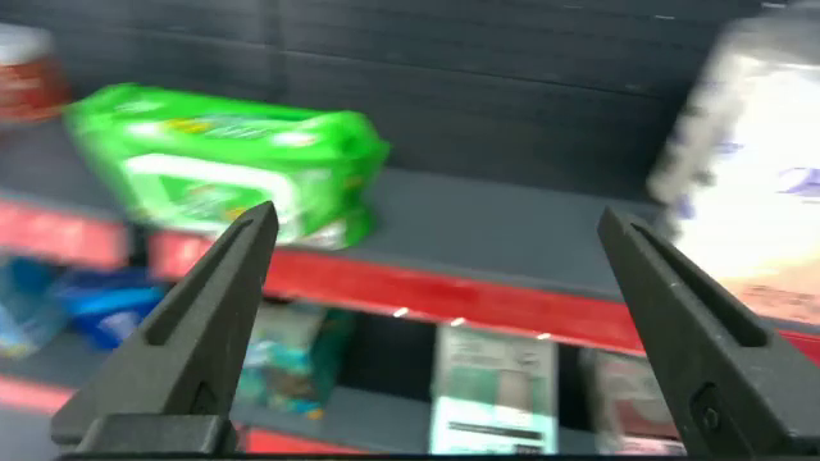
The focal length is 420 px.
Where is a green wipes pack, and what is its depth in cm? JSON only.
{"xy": [224, 167], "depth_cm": 28.9}
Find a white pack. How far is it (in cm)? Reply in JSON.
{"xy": [756, 167], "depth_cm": 25.8}
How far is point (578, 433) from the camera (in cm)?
64.9
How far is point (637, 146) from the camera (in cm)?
51.5
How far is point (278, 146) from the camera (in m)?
0.28
